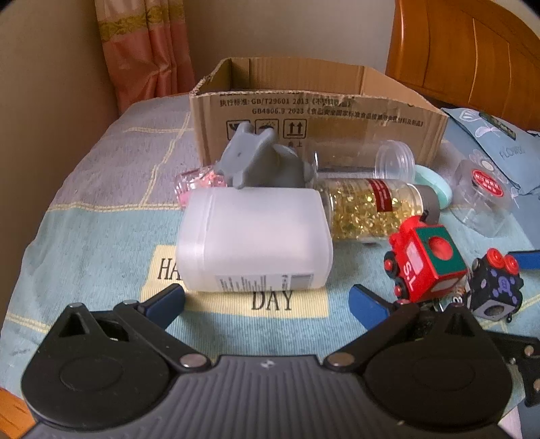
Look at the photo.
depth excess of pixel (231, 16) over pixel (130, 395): 60 centimetres.
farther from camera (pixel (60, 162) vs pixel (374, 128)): Pixel (60, 162).
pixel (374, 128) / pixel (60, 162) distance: 59 centimetres.
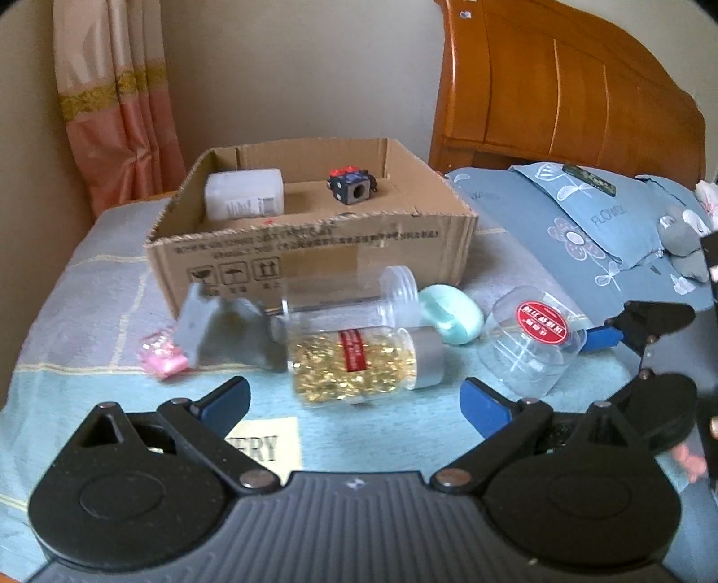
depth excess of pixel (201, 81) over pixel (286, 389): 48 centimetres.
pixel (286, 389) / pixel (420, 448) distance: 9 centimetres.
